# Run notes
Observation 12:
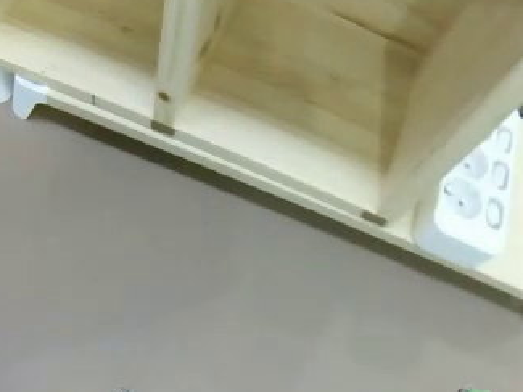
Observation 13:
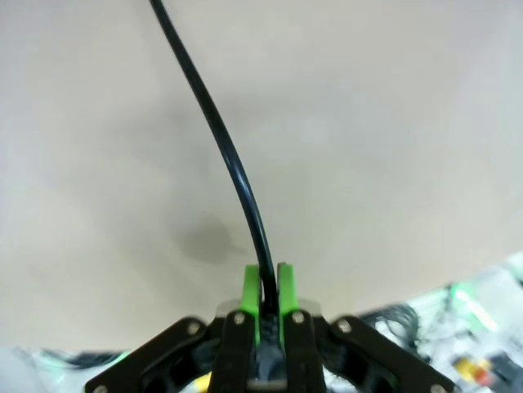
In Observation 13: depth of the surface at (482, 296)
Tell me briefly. It's 44.6 centimeters away.
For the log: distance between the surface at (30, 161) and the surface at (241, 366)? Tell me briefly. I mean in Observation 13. Roughly 23.4 centimeters in a straight line.
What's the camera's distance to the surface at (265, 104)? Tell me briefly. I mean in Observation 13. The camera is 20.4 centimeters from the surface at (265, 104).
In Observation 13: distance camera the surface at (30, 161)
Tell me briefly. I'd estimate 19.2 centimeters.
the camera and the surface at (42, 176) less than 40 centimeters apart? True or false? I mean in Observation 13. true
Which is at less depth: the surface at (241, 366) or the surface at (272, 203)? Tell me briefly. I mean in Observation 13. That would be the surface at (241, 366).
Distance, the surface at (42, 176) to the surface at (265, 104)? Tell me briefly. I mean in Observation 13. About 18.9 centimeters, straight-line.
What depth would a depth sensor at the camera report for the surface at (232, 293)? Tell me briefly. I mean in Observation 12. Roughly 49.1 centimeters.
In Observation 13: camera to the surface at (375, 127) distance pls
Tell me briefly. Depth: 21.7 centimeters.
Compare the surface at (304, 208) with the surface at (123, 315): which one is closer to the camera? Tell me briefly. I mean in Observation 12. Going with the surface at (123, 315).
